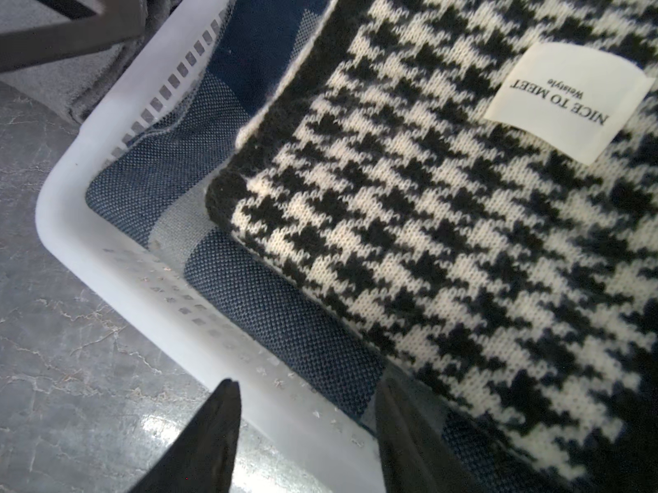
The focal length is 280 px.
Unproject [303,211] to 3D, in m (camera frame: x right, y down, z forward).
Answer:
(-0.014, -0.016, 0.138)

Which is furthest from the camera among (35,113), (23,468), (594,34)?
(35,113)

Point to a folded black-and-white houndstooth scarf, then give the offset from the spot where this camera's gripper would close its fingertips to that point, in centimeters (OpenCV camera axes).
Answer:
(464, 256), offset (7.0, -4.5, 3.7)

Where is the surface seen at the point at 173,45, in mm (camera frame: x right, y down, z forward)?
(-96, -115, 160)

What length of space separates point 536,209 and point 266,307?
0.13 metres

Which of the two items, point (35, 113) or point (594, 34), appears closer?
point (594, 34)

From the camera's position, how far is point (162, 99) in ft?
0.53

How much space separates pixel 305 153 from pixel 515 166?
101 millimetres

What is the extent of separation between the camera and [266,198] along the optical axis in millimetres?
140

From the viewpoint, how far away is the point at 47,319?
0.760ft

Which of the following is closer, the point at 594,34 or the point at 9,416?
the point at 594,34

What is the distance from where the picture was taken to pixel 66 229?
142mm

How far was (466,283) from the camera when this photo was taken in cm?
13.0

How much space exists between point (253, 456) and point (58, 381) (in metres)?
0.18

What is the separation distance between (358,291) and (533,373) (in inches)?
2.91

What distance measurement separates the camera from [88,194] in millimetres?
151

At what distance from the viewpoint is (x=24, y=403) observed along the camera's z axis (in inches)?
8.40

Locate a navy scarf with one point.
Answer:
(271,315)

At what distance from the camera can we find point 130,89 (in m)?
0.15
